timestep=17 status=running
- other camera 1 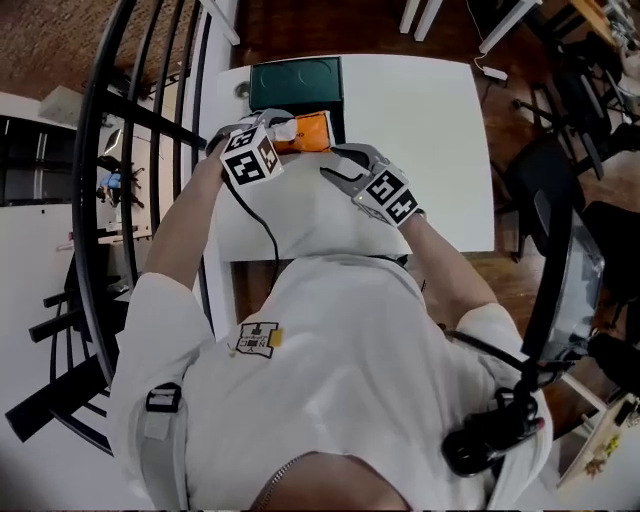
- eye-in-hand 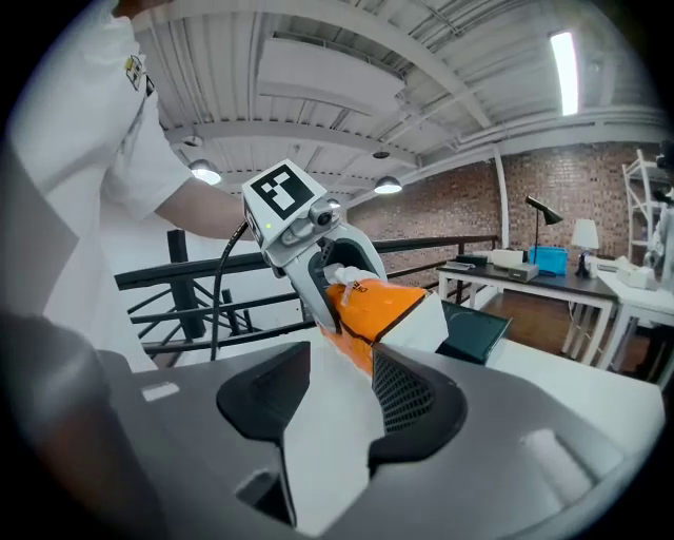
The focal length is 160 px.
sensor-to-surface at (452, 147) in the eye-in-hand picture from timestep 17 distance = 219 centimetres
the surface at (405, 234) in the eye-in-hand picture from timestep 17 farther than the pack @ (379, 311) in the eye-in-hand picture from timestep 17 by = 380 centimetres
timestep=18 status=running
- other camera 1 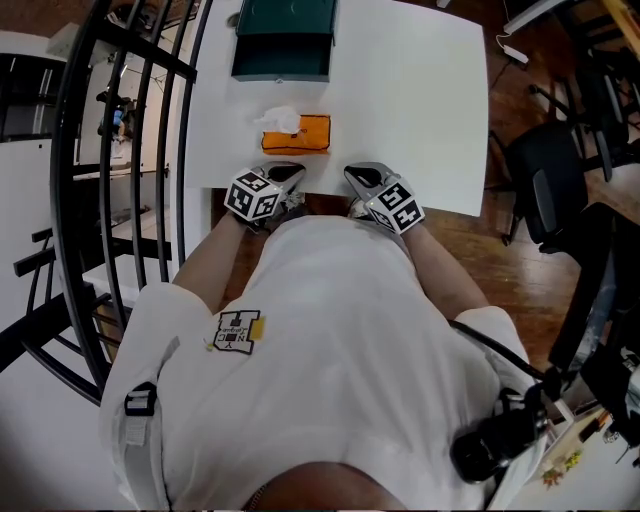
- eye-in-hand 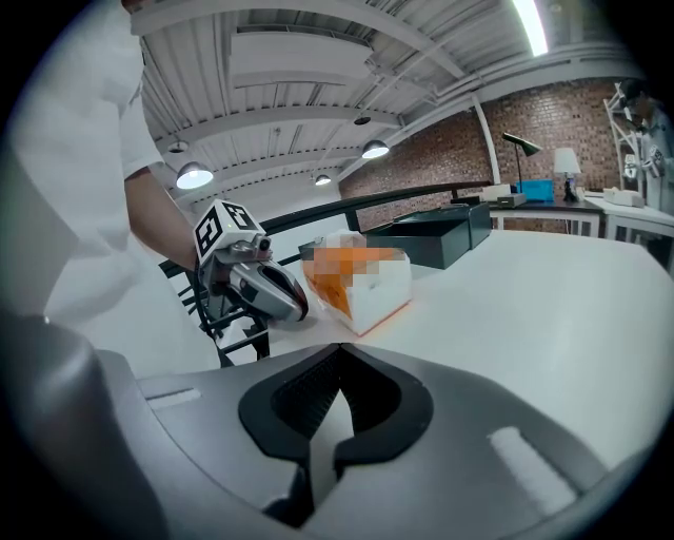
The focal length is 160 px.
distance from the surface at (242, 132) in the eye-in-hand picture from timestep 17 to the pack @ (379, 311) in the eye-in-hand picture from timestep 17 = 286 centimetres
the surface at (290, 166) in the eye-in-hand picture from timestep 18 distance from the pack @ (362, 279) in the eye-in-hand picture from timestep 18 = 484 centimetres
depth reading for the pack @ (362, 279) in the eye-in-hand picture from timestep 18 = 15 centimetres
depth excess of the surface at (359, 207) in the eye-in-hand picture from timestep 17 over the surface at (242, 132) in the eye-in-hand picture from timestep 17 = 366 centimetres
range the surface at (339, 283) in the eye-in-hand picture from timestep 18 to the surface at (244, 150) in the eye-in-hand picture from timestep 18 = 394 centimetres
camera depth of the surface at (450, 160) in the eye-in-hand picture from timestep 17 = 246 centimetres
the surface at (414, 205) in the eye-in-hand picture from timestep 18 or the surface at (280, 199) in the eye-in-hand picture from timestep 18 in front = The surface at (414, 205) in the eye-in-hand picture from timestep 18
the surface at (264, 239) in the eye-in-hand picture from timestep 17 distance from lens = 14 centimetres
